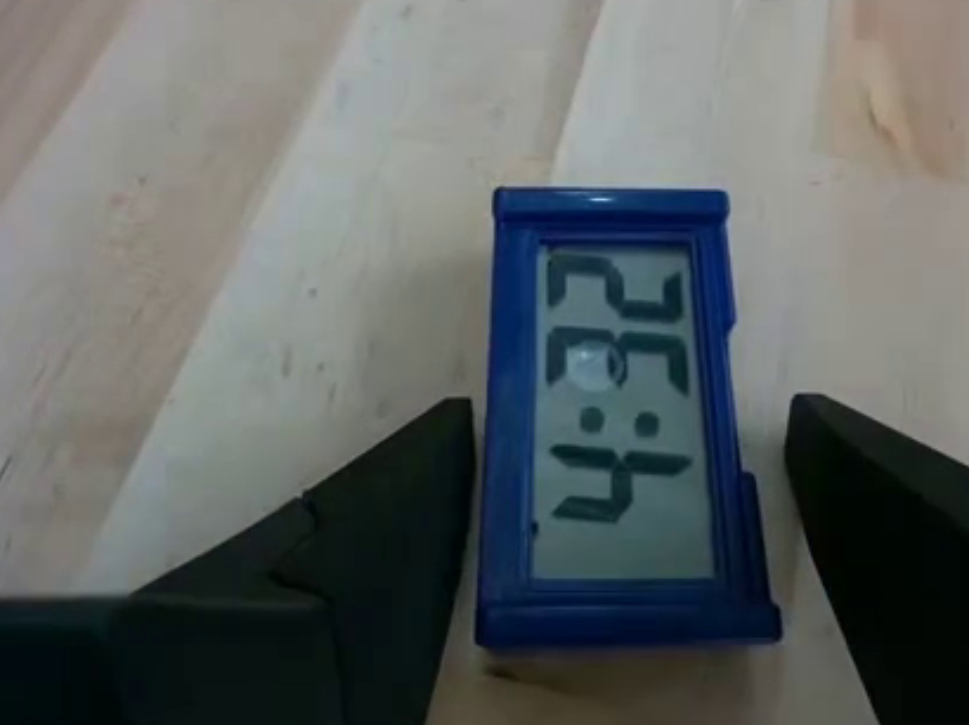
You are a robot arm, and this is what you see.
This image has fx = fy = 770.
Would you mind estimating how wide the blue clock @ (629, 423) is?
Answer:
~1.2 inches.
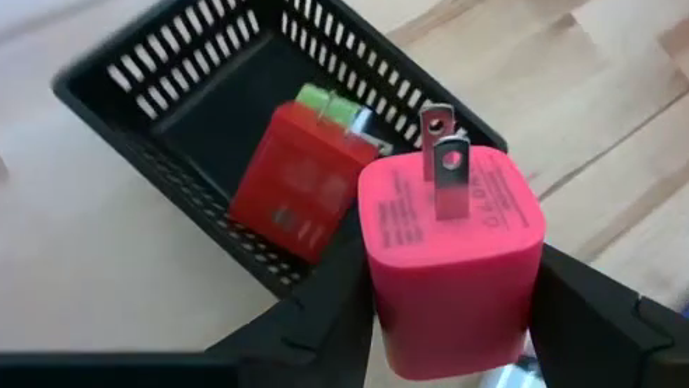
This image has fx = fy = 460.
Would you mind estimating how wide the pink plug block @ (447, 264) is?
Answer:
~1.2 inches.
